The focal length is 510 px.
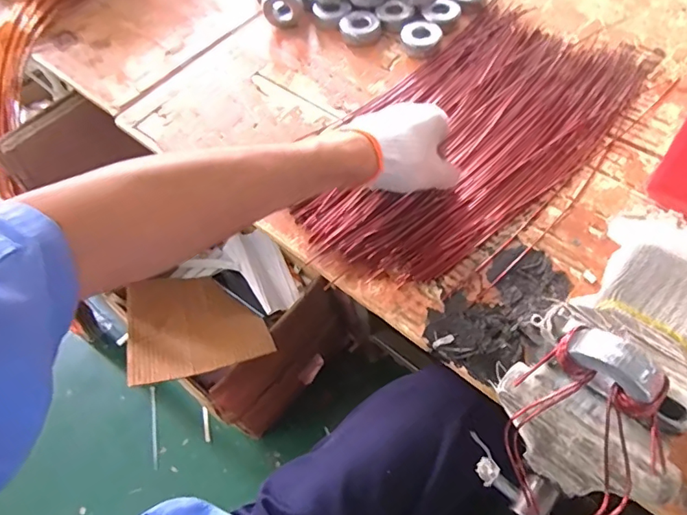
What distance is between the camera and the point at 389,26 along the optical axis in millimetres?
679

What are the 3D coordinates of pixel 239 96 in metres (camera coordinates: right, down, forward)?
(-0.131, -0.204, 0.651)

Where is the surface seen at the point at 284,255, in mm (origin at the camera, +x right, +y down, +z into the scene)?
(-120, -4, 1056)

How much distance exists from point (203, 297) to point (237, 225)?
70.3 cm

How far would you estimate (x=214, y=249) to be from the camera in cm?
112.4

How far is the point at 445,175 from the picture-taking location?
0.506 meters

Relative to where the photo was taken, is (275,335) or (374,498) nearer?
(374,498)

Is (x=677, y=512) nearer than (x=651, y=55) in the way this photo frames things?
Yes

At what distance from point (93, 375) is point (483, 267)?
3.749 feet

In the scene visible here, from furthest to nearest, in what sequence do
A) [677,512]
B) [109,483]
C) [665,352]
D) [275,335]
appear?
1. [109,483]
2. [275,335]
3. [677,512]
4. [665,352]

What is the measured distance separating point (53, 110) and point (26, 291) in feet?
1.983

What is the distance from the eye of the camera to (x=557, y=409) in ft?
0.987

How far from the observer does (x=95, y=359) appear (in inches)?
51.64

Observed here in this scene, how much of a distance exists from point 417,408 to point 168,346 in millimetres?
583

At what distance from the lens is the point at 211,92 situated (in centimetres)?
65.9

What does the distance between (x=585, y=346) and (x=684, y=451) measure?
19.7cm

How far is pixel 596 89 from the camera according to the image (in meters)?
0.592

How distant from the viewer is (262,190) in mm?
383

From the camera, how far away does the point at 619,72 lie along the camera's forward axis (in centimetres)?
60.4

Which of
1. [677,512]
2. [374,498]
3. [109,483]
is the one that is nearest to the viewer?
[677,512]

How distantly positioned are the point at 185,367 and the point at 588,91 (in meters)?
0.724

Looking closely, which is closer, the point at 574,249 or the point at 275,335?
the point at 574,249

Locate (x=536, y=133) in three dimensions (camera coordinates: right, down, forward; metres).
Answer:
(0.218, -0.139, 0.564)
